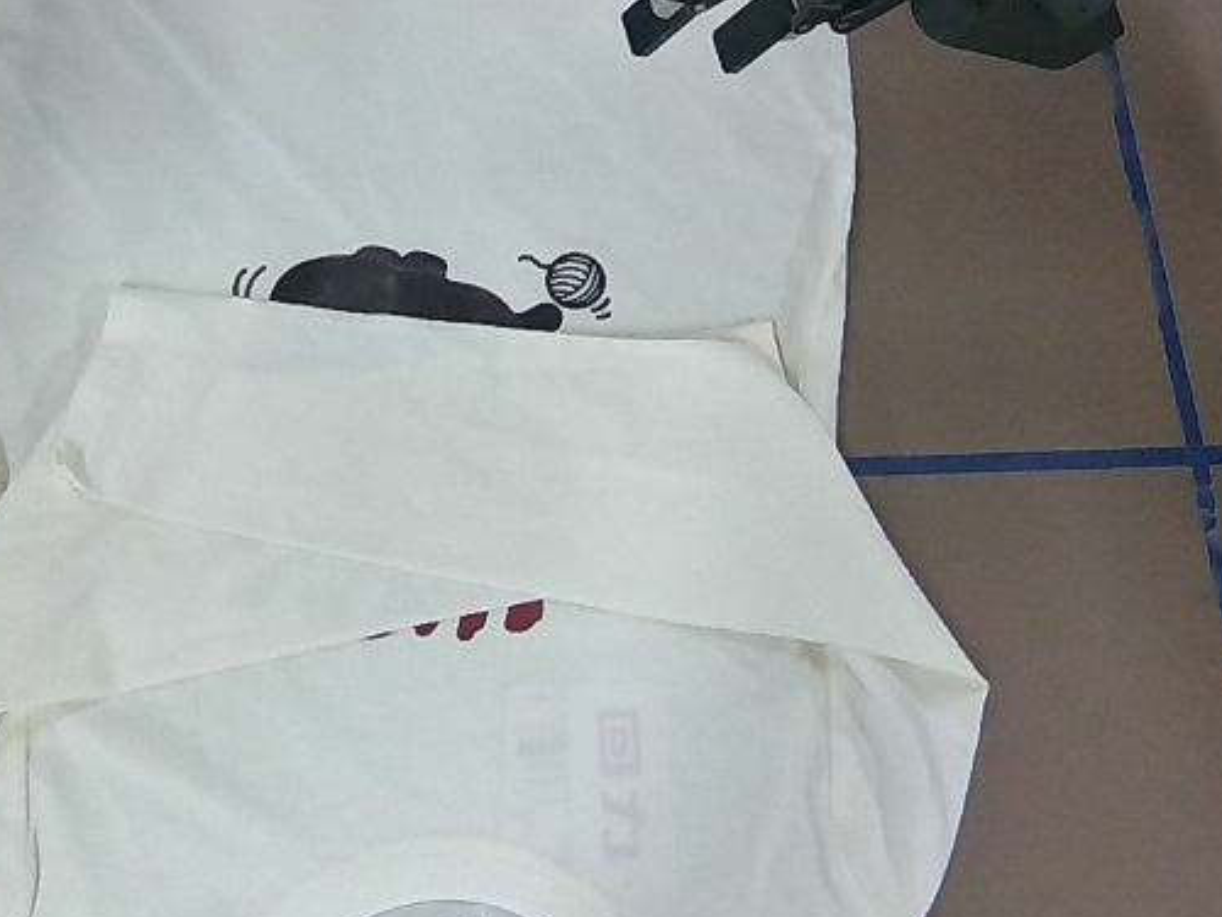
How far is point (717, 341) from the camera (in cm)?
85.7
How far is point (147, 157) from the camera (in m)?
0.896
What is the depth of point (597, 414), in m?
0.844
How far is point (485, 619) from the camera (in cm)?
80.2
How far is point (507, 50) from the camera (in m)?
0.934
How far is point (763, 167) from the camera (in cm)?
91.5
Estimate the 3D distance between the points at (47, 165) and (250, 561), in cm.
24.2
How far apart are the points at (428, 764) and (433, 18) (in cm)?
40.0
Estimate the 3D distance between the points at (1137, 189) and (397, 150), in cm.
40.5
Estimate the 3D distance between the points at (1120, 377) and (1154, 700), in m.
0.165
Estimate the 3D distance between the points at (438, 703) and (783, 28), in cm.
34.6
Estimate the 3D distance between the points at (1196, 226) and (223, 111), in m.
0.532
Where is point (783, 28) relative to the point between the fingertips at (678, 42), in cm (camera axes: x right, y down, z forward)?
4.4, -0.4, -1.4
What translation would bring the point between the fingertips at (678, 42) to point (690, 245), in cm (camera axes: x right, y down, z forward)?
2.1, 8.7, 15.3
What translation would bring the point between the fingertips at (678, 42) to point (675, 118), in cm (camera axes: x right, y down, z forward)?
1.6, 1.7, 18.9
